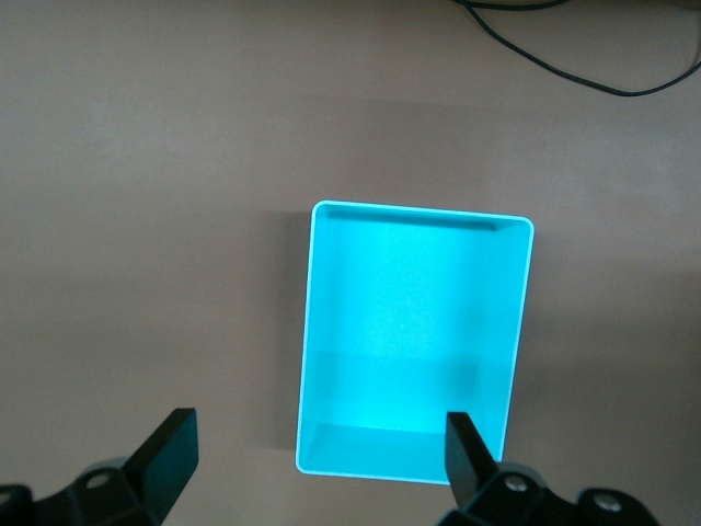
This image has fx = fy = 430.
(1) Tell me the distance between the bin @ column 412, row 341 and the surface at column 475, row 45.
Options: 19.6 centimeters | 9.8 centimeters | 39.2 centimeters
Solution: 39.2 centimeters
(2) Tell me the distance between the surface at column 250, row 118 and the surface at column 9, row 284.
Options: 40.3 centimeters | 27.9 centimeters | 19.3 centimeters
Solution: 40.3 centimeters
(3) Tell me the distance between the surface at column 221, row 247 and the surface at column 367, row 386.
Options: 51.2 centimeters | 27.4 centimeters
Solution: 27.4 centimeters
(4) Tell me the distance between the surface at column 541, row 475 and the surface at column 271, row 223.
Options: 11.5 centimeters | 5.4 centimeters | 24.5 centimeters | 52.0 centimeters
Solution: 52.0 centimeters
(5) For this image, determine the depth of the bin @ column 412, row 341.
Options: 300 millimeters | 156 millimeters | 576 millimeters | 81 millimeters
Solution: 576 millimeters
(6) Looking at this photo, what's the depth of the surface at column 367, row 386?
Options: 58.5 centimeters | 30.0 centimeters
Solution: 58.5 centimeters
